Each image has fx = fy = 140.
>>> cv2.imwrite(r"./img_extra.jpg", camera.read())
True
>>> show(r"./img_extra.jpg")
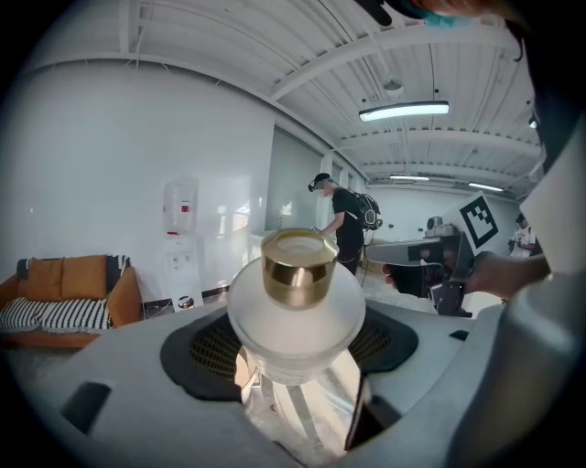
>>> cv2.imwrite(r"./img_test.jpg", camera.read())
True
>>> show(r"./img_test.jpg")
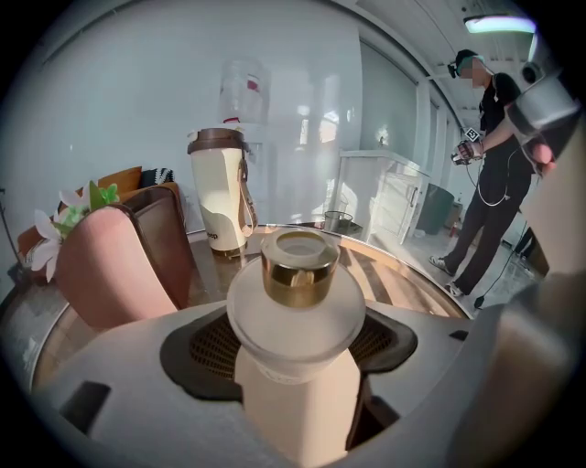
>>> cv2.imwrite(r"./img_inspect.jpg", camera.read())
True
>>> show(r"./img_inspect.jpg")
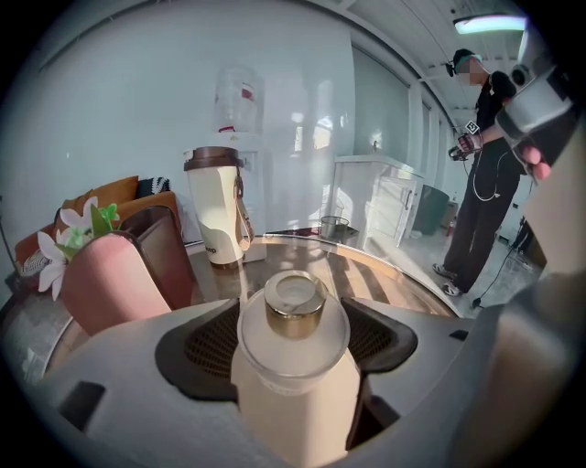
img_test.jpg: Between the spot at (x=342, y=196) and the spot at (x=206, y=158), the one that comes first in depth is the spot at (x=206, y=158).
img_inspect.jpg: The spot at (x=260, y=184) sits 0.8 m from the camera.
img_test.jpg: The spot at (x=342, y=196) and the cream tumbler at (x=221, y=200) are 1.3 m apart.
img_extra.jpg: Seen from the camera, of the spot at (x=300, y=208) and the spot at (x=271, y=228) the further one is the spot at (x=300, y=208).
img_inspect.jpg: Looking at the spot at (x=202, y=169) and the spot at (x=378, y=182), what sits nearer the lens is the spot at (x=202, y=169).
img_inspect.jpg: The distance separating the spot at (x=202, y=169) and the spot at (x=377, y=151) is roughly 2.0 m.
